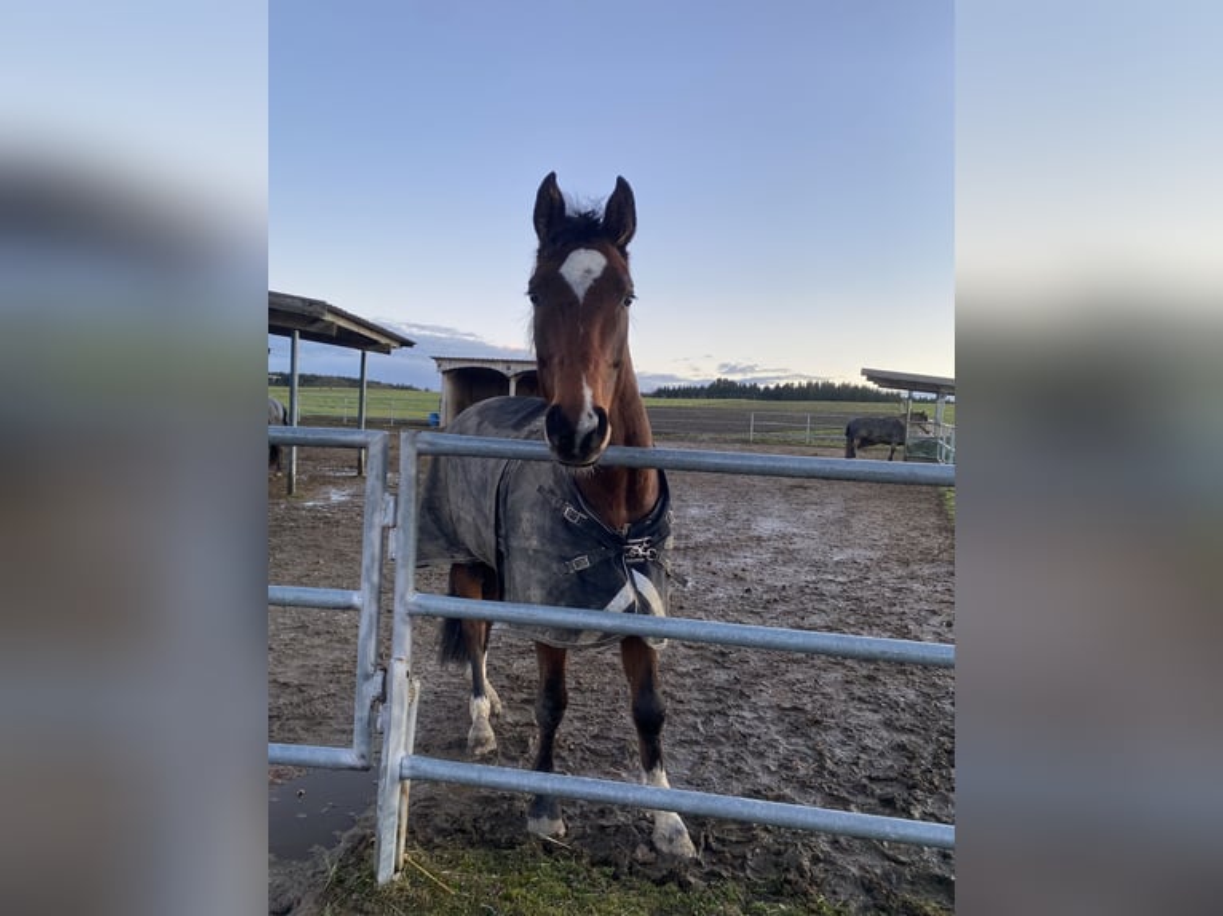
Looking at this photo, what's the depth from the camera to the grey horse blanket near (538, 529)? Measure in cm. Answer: It's 261.6 centimeters away.
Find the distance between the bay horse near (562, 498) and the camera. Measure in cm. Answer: It's roughly 258.4 centimeters from the lens.
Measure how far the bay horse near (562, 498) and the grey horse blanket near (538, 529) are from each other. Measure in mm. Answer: About 128 millimeters, straight-line.
